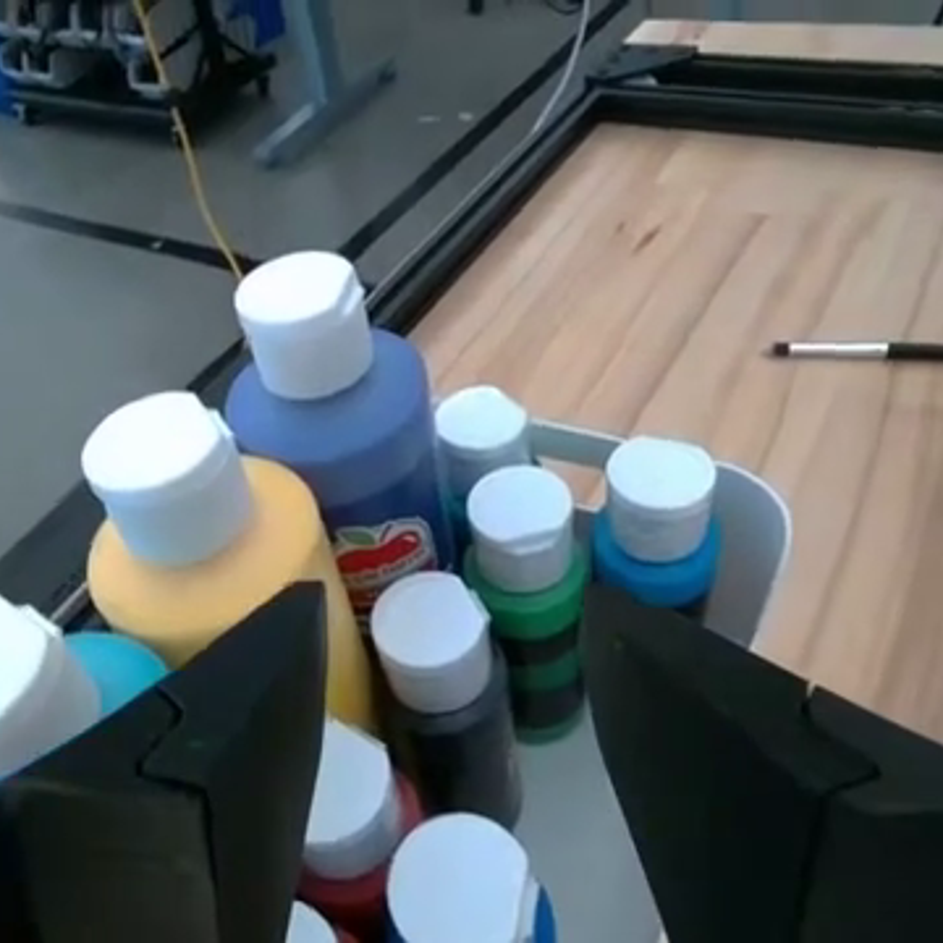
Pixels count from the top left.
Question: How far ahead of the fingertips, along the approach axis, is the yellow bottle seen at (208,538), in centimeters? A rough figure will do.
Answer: Roughly 5 centimeters

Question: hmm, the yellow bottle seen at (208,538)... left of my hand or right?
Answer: Left

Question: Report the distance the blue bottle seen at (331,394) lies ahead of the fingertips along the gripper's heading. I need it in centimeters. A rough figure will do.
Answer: Roughly 9 centimeters

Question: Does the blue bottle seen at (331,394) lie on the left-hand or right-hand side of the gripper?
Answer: Left

